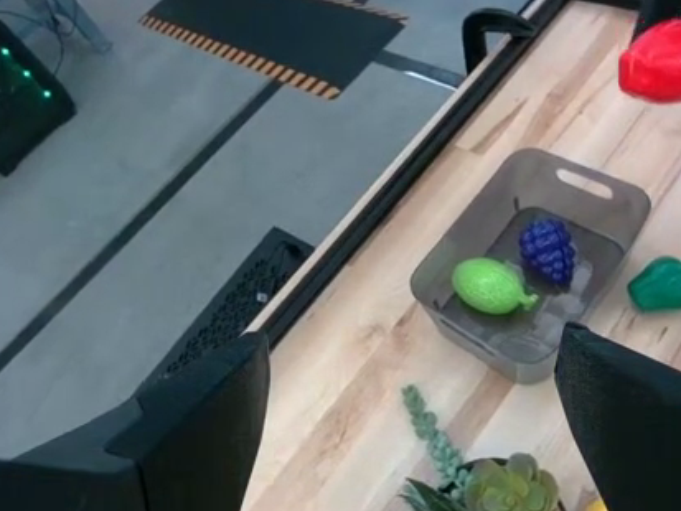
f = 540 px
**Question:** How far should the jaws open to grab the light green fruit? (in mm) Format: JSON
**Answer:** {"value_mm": 49}

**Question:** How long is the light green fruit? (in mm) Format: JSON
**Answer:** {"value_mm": 81}

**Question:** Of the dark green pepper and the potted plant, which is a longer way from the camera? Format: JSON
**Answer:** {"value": "dark green pepper"}

